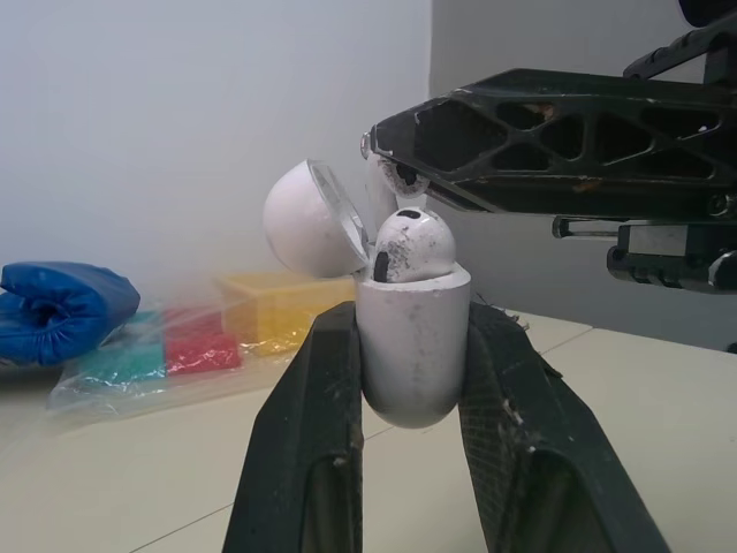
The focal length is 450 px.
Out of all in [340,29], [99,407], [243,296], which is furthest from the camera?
[340,29]

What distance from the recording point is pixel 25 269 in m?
0.443

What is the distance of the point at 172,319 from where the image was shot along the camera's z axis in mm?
513

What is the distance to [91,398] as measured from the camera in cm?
35.2

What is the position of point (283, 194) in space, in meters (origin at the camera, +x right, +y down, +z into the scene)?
(-0.014, -0.014, 0.074)

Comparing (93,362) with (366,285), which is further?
(93,362)

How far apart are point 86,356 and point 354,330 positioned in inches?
17.60

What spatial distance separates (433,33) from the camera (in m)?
0.839

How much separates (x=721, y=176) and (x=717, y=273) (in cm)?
2.5

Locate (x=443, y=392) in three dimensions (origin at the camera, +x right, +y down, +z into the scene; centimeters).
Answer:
(1.2, 2.0, 7.6)

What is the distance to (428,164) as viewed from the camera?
78 millimetres

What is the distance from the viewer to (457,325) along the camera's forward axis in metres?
0.075

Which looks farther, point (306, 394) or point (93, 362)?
point (93, 362)

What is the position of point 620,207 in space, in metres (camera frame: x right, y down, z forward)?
(0.046, -0.013, 0.082)

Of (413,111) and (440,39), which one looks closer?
(413,111)

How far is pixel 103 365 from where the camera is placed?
403 mm

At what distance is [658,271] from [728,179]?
3.1 cm

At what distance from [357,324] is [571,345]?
54.2cm

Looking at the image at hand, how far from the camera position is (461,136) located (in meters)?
0.078

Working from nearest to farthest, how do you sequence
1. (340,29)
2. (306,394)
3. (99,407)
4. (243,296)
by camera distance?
1. (306,394)
2. (99,407)
3. (243,296)
4. (340,29)

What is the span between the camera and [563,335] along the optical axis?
1.937 ft
